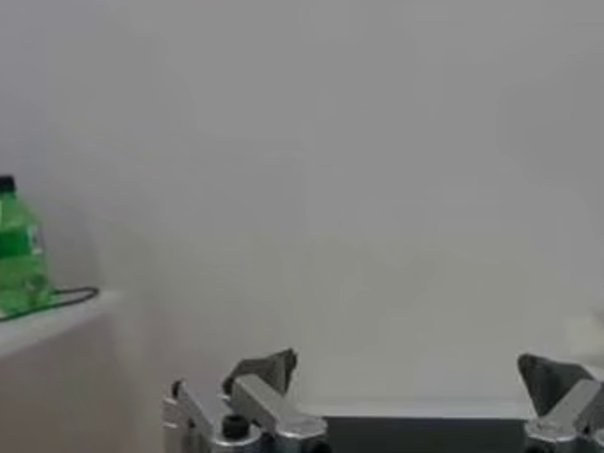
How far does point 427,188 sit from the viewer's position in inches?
29.34

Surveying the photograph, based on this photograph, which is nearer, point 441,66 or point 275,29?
point 441,66

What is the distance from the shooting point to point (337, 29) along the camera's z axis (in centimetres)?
75.3

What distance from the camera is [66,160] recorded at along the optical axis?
0.952 m

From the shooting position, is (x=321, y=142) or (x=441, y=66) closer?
(x=441, y=66)

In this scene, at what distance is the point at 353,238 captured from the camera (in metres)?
0.797

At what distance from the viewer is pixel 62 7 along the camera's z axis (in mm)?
904

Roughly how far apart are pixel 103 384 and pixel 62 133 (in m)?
0.409

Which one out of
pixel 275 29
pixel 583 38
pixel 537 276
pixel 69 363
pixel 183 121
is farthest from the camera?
pixel 69 363

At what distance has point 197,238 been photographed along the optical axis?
2.923ft

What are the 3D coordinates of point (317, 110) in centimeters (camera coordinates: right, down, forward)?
(2.4, -15.5, 78.3)

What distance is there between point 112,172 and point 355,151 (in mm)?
384

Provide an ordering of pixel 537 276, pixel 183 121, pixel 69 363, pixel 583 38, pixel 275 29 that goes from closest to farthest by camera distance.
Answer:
pixel 583 38 < pixel 537 276 < pixel 275 29 < pixel 183 121 < pixel 69 363

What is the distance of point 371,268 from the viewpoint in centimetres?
79.5

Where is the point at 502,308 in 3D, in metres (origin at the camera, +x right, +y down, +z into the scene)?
(0.262, 0.108, 0.734)

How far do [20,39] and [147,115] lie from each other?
24.2cm

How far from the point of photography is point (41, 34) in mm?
927

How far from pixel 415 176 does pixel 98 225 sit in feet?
1.660

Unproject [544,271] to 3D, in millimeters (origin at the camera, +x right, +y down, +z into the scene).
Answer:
(309, 58, 705)

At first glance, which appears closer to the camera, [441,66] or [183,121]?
[441,66]

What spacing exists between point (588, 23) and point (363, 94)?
287mm

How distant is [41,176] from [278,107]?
16.48 inches

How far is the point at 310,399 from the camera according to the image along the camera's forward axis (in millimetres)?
856
